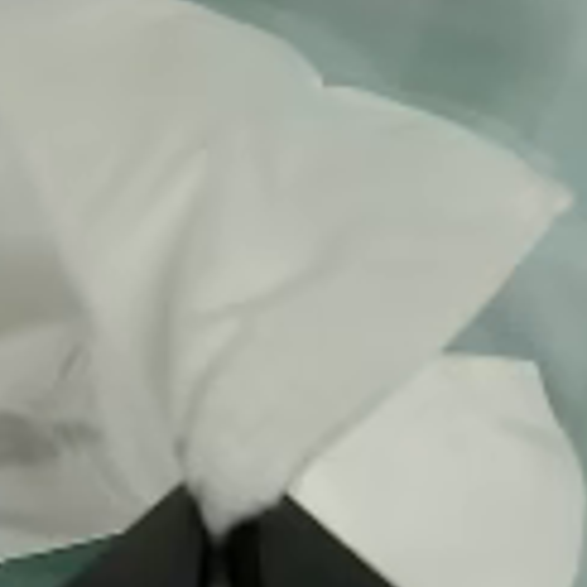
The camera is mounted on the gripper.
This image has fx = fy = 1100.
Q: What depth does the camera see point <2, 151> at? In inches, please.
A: 12.2 inches
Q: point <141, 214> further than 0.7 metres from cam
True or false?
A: false
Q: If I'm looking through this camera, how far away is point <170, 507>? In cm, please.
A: 17.4 centimetres
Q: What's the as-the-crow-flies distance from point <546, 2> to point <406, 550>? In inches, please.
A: 6.3 inches
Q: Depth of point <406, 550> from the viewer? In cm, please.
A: 32.5 centimetres
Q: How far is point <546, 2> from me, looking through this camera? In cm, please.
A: 30.4 centimetres
